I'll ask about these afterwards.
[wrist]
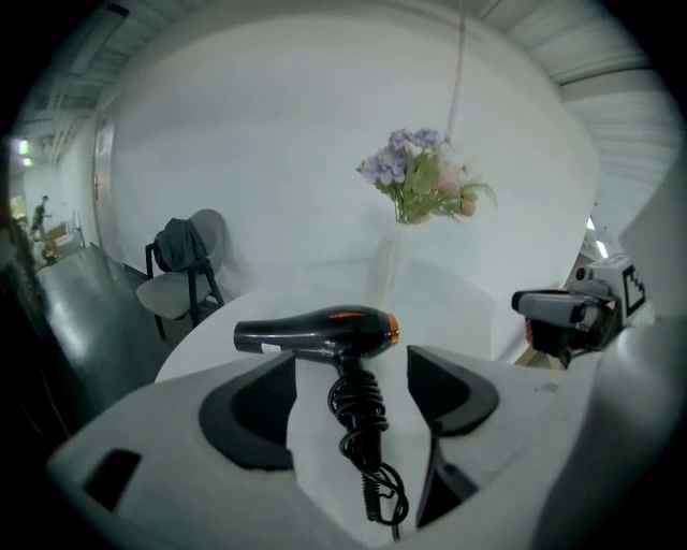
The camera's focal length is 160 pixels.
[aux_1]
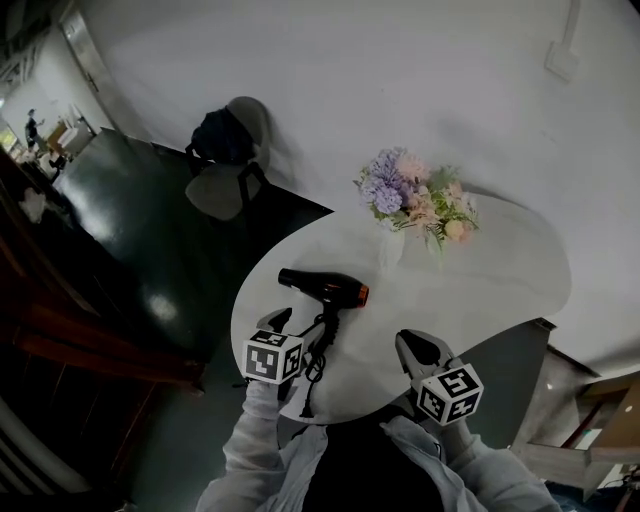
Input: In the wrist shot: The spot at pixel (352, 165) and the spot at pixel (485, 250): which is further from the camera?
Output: The spot at pixel (485, 250)
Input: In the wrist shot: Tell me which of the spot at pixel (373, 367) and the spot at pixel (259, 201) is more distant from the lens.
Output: The spot at pixel (259, 201)
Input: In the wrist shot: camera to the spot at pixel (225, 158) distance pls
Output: 64.8 centimetres
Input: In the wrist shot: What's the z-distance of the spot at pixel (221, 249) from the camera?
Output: 74.4 centimetres
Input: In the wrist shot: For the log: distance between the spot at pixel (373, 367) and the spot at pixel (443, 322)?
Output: 27.2 centimetres
